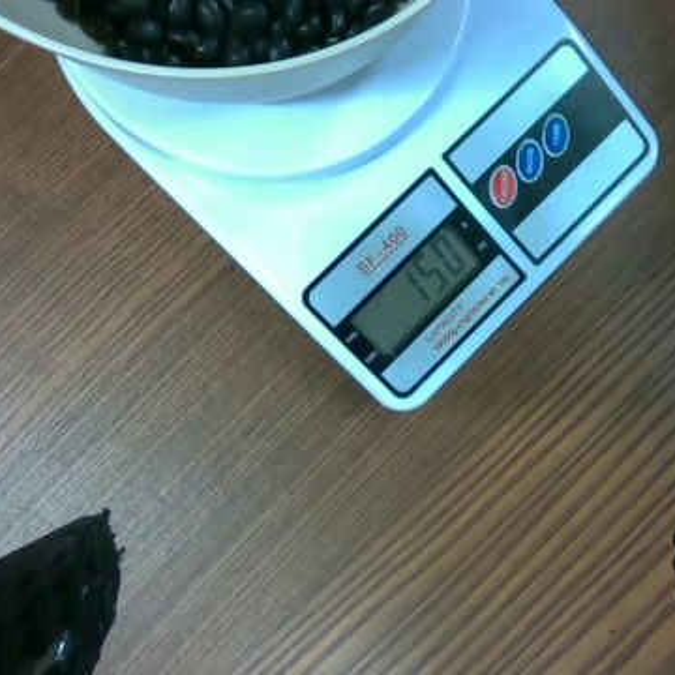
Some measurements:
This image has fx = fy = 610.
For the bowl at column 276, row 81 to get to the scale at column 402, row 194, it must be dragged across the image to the right.
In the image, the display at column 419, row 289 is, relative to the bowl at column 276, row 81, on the right.
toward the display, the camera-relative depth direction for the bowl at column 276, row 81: farther
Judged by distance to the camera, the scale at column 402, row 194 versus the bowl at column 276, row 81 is farther.
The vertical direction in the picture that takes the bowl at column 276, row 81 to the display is down.
